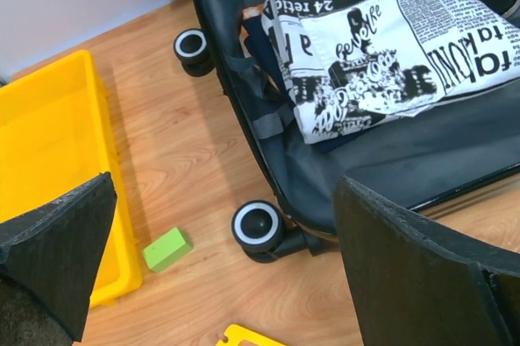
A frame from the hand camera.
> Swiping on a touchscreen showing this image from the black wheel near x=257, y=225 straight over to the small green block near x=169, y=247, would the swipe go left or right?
left
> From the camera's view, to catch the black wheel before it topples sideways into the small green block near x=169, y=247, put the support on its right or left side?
left
